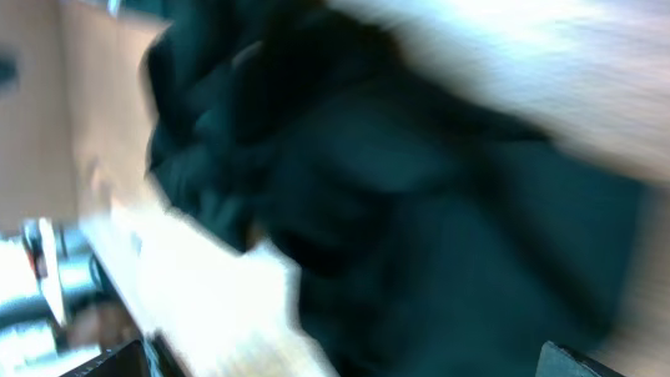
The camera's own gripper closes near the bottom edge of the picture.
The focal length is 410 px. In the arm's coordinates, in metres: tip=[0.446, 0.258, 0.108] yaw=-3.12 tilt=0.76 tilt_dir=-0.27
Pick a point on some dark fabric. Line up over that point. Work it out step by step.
Dark fabric: at (457, 232)
Where the gripper would land: (502, 265)
Offset right in the picture ≈ -0.020 m
Offset up in the picture ≈ 0.009 m
Picture right, in the arm's axes = (cos(yaw), sin(yaw)) = (cos(-3.12), sin(-3.12)) = (-1.000, -0.022)
Picture up, in the arm's axes = (-sin(yaw), cos(yaw)) = (0.022, -1.000)
Move = offset right × picture right + offset up × picture up = -0.020 × (-1.000, -0.022) + 0.009 × (0.022, -1.000) = (0.020, -0.009) m
New position = tip + move = (0.446, 0.258) + (0.020, -0.009) = (0.466, 0.249) m
Distance to move = √(0.020² + (-0.009)²) = 0.022 m
Already lined up (within 0.02 m)? 0.022 ≥ 0.02, so no
